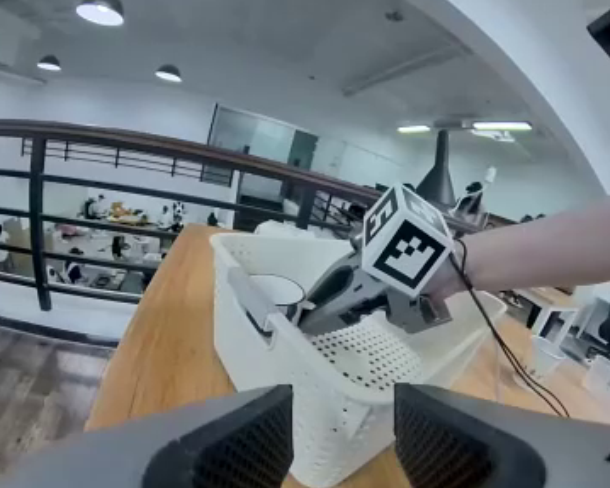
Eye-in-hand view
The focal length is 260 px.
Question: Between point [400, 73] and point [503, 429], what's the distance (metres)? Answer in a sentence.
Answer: In the real scene, point [400, 73] and point [503, 429] are separated by 5.31 metres, point to point.

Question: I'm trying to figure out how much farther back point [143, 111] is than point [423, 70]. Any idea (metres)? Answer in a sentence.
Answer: Compared with point [423, 70], point [143, 111] is farther from the lens by 1.27 metres.

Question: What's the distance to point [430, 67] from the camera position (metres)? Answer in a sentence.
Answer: The z-distance from the camera to point [430, 67] is 3.44 metres.

